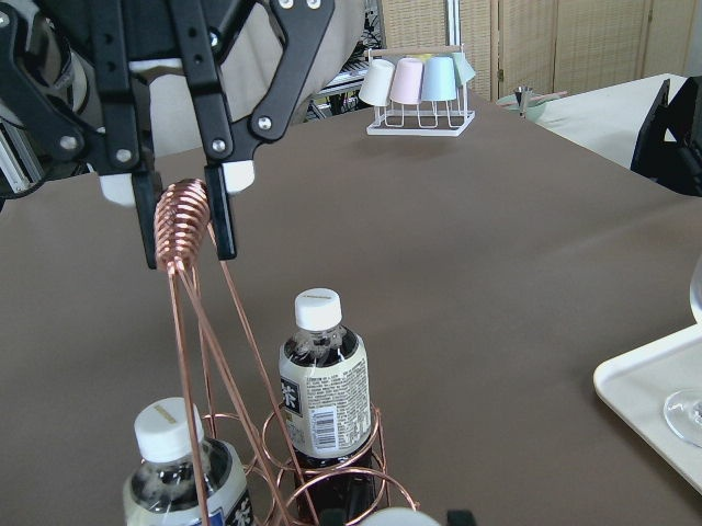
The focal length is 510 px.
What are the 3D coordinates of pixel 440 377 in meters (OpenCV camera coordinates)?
(0.094, 0.124, 0.541)

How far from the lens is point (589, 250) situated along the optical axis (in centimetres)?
68.9

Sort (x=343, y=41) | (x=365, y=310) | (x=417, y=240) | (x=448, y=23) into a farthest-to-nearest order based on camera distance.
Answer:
(x=343, y=41) → (x=448, y=23) → (x=417, y=240) → (x=365, y=310)

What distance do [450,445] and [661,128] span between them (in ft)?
2.537

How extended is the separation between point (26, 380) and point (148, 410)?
482mm

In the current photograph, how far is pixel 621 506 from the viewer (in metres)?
0.399

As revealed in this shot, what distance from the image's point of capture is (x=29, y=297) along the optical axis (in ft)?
2.692

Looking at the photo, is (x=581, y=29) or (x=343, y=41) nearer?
(x=343, y=41)

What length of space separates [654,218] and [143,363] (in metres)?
0.730

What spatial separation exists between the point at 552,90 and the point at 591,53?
20.8 cm

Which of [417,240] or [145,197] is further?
[417,240]

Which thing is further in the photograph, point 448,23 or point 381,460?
point 448,23

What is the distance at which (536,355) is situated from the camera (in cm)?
54.6

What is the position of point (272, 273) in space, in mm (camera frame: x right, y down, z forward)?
(-121, 18, 767)

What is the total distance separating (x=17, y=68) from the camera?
0.199 metres

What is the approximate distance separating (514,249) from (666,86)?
0.634 m

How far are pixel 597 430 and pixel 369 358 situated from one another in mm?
240

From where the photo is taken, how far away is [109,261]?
0.882m

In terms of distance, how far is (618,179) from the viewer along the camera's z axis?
0.843 metres

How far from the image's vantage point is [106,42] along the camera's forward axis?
0.679 ft

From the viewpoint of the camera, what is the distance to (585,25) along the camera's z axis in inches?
80.39

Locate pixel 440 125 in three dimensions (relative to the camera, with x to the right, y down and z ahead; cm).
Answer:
(20.3, -31.4, 117.0)

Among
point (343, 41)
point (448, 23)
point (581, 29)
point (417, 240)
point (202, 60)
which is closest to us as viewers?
point (202, 60)
